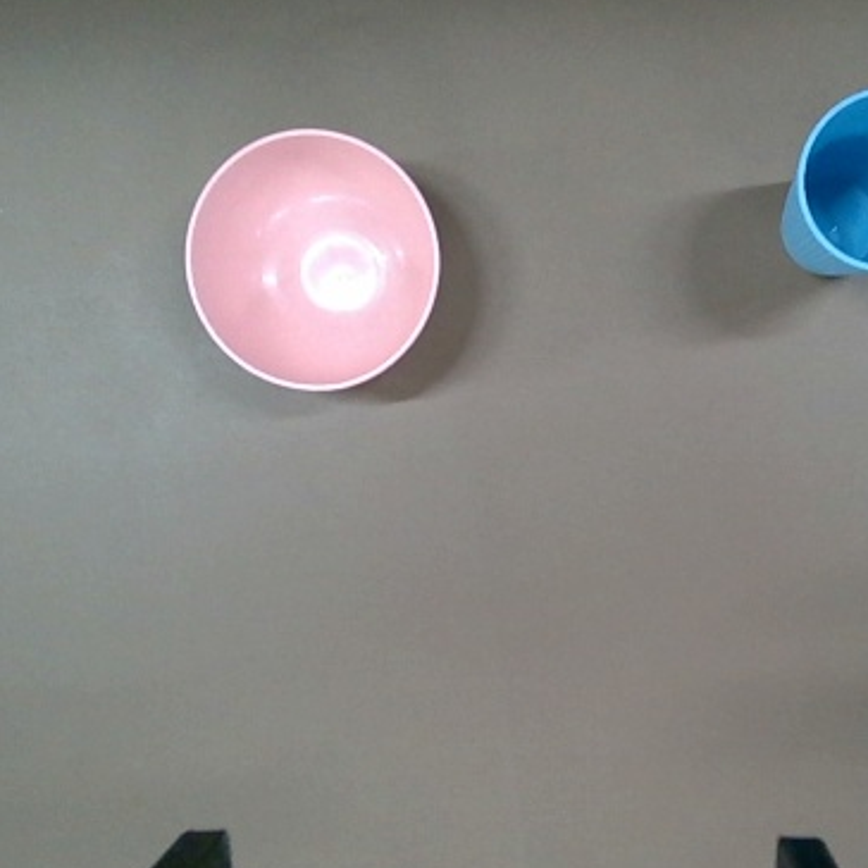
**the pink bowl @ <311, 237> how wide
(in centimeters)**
13.3

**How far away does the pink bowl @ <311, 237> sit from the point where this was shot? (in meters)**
0.524

